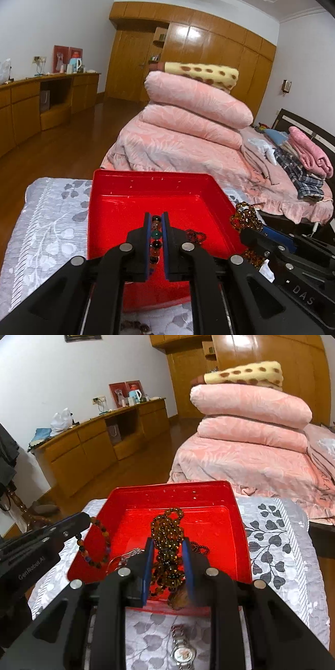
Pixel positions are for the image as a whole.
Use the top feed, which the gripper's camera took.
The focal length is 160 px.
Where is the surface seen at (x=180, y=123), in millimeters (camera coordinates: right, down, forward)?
(75, -240, 842)

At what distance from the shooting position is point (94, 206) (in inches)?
9.37

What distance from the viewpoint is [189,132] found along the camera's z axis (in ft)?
2.87

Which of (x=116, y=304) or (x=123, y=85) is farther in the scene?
(x=123, y=85)

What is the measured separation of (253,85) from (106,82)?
11.039ft

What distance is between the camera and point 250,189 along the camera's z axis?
77.7cm

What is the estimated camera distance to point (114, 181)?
288mm

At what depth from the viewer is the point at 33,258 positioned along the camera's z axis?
142 millimetres

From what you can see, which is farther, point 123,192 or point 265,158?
point 265,158

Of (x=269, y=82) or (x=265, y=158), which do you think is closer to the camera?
(x=265, y=158)

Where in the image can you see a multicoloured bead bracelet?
(156, 242)

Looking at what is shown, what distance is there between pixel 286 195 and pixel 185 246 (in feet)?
3.40

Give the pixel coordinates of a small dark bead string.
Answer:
(196,236)

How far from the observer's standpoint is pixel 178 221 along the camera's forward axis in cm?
30.1

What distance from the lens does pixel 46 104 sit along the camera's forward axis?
125.7 centimetres

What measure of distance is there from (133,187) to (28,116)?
60.04 inches

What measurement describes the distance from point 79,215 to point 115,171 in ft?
0.35

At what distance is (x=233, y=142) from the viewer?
0.89m

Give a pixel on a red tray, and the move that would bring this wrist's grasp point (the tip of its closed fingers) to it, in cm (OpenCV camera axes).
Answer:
(156, 185), offset (-1.3, -0.4, 19.6)

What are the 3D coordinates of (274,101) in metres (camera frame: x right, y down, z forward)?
(2.097, -1.292, 2.358)
